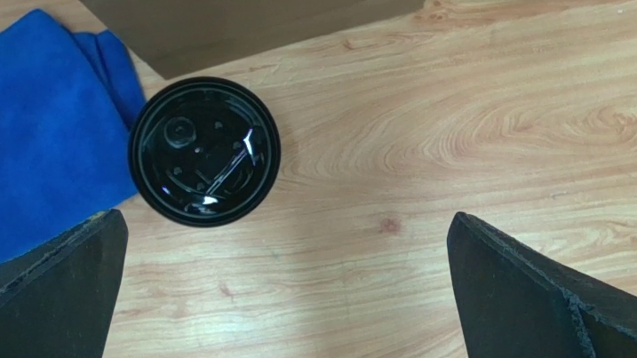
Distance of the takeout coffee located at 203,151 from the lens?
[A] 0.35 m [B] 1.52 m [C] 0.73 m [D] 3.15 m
[A] 0.35 m
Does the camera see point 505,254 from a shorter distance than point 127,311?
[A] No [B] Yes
[B] Yes
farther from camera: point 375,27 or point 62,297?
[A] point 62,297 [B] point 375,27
[B] point 375,27
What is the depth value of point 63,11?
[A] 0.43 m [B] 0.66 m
[A] 0.43 m
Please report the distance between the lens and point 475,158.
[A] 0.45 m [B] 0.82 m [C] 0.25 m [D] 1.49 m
[A] 0.45 m
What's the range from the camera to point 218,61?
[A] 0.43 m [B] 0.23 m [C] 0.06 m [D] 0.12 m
[A] 0.43 m
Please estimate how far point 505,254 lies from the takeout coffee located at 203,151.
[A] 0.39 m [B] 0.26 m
[B] 0.26 m
